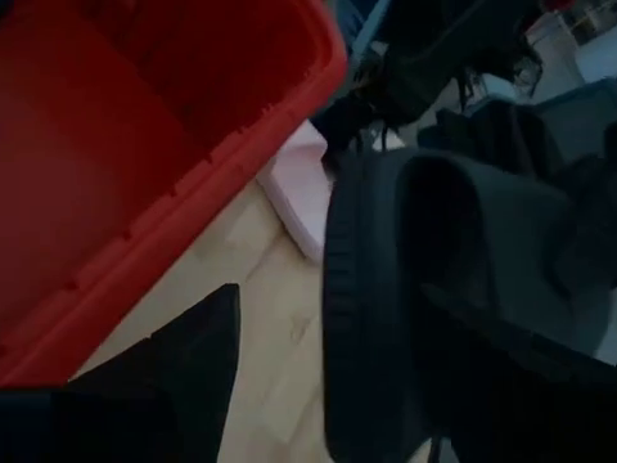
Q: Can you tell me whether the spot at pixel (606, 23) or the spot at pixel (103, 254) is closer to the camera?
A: The spot at pixel (103, 254).
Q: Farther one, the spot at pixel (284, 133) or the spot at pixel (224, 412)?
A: The spot at pixel (284, 133).
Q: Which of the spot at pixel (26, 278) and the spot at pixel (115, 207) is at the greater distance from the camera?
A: The spot at pixel (115, 207).
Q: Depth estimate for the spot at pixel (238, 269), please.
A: 43.8 centimeters.
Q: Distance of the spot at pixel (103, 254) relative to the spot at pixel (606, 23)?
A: 594.8 centimeters.
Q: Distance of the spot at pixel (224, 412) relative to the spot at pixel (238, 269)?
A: 35.5 centimeters.
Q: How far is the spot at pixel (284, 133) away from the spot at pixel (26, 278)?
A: 22.3 centimeters.
